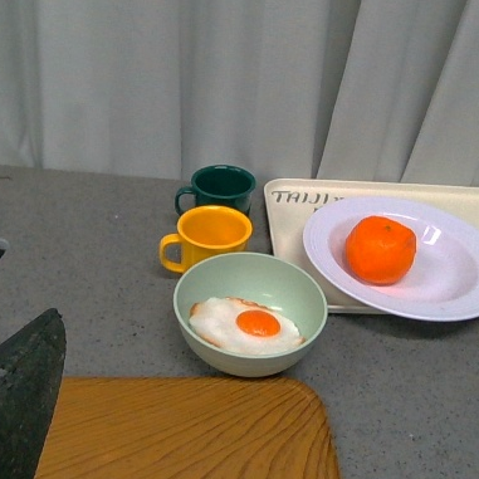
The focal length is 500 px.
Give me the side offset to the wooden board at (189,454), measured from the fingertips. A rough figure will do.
4 centimeters to the left to line up with the wooden board at (189,454).
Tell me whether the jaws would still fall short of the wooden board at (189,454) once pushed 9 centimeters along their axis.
Yep
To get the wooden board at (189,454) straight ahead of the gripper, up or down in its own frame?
In the gripper's own frame, pointing straight at the wooden board at (189,454) requires the gripper to move down.
